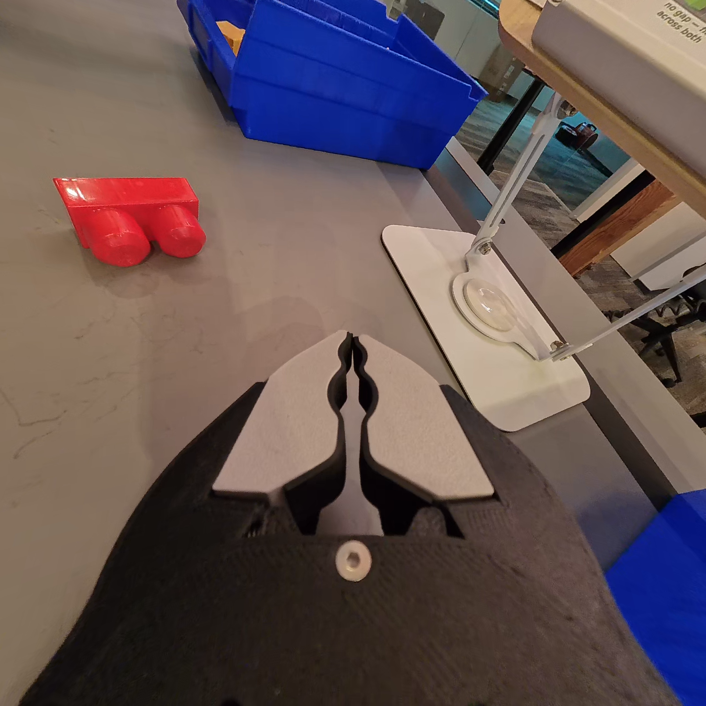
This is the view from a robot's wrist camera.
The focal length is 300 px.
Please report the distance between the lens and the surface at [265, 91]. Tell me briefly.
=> Roughly 263 mm.
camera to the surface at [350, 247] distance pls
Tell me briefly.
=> 269 mm, roughly.
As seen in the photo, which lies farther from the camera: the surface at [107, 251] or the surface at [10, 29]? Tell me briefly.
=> Looks like the surface at [10, 29].
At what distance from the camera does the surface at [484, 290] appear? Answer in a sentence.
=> That's 296 mm.
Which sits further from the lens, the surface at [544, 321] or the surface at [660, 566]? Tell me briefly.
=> Looks like the surface at [544, 321].
